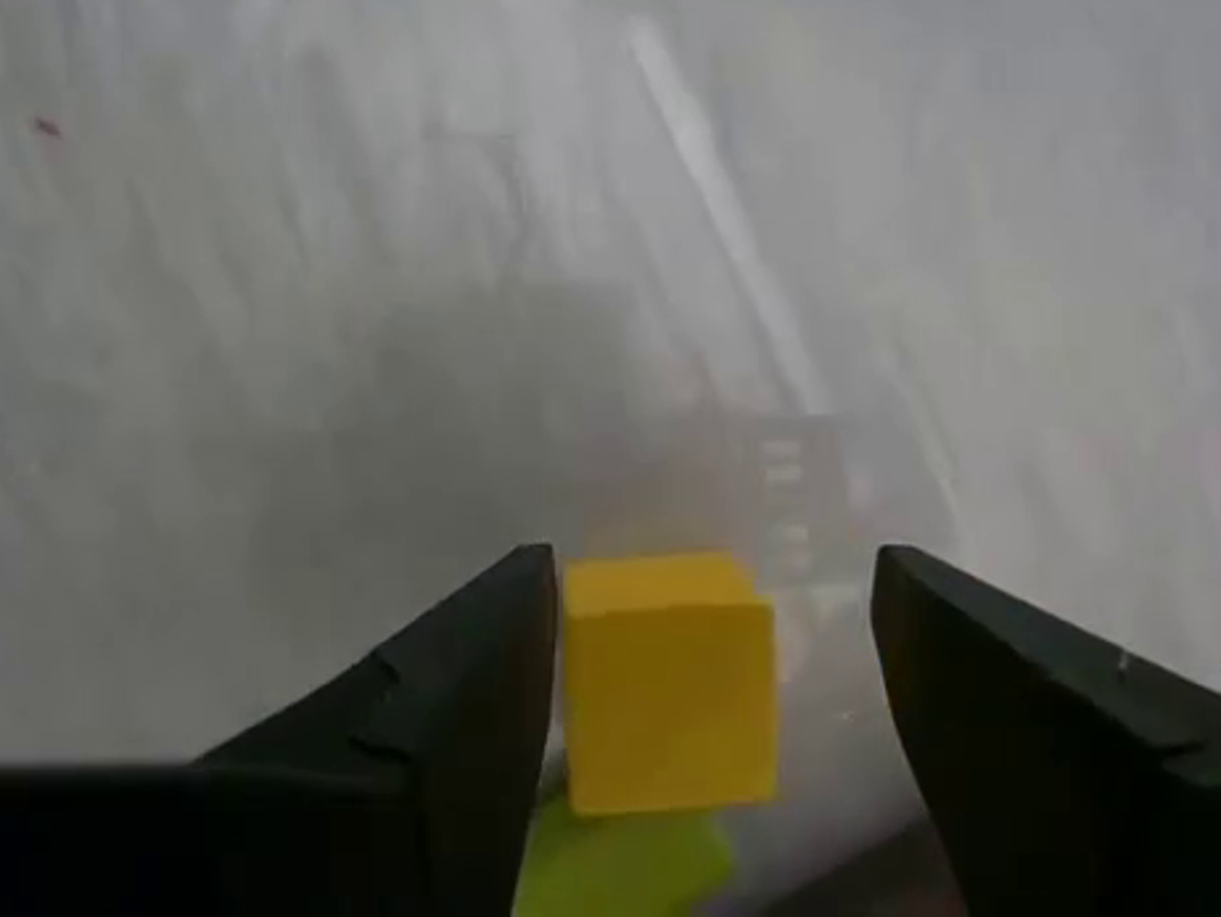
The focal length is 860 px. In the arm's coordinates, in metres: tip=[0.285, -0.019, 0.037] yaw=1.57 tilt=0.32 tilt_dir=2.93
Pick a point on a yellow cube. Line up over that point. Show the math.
Yellow cube: at (669, 680)
Where the gripper would land: (678, 545)
Error right in the image: about -0.004 m
Error up in the image: about -0.016 m
Image right, in the arm's axes = (cos(yaw), sin(yaw)) = (cos(1.57), sin(1.57)) = (0.001, 1.000)
Image up, in the arm's axes = (-sin(yaw), cos(yaw)) = (-1.000, 0.001)
Move = error right * image right + error up * image up = -0.004 * (0.001, 1.000) + (-0.016) * (-1.000, 0.001) = (0.016, -0.004) m
Goal = tip + move = (0.285, -0.019) + (0.016, -0.004) = (0.301, -0.023) m
Length of the move = sqrt(0.016^2 + (-0.004)^2) = 0.016 m
Lined up before moving (within 0.02 m)? 0.016 < 0.02, so yes
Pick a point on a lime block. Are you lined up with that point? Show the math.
Lime block: at (619, 860)
Where the gripper would land: (678, 545)
Error right in the image: about -0.010 m
Error up in the image: about -0.052 m
Image right, in the arm's axes = (cos(yaw), sin(yaw)) = (cos(1.57), sin(1.57)) = (0.001, 1.000)
Image up, in the arm's axes = (-sin(yaw), cos(yaw)) = (-1.000, 0.001)
Move = error right * image right + error up * image up = -0.010 * (0.001, 1.000) + (-0.052) * (-1.000, 0.001) = (0.052, -0.010) m
Goal = tip + move = (0.285, -0.019) + (0.052, -0.010) = (0.337, -0.029) m
Length of the move = sqrt(0.052^2 + (-0.010)^2) = 0.053 m
Lined up (within 0.02 m)? 0.053 >= 0.02, so no
